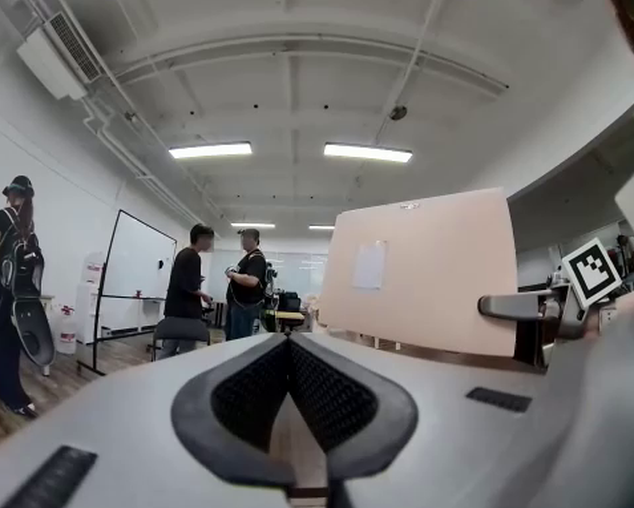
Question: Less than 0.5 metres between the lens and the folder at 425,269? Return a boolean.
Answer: true

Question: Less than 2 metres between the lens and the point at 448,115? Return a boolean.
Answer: false

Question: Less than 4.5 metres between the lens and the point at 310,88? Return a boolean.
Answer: true

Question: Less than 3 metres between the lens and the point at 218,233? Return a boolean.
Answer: false

